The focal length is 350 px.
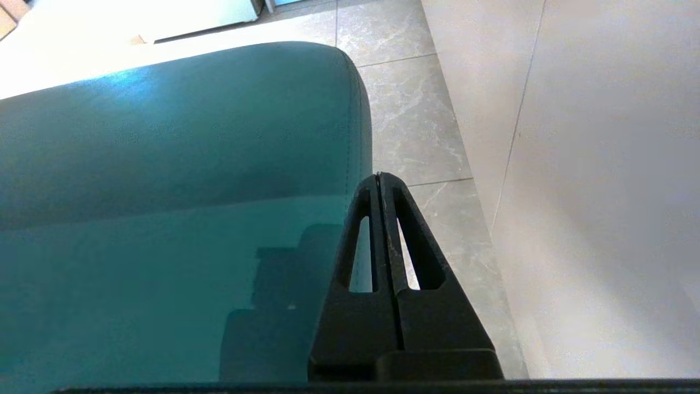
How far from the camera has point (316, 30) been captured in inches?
63.37

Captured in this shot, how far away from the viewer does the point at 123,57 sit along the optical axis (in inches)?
72.69

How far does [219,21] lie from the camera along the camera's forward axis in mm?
1822

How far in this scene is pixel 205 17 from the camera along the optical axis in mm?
1807
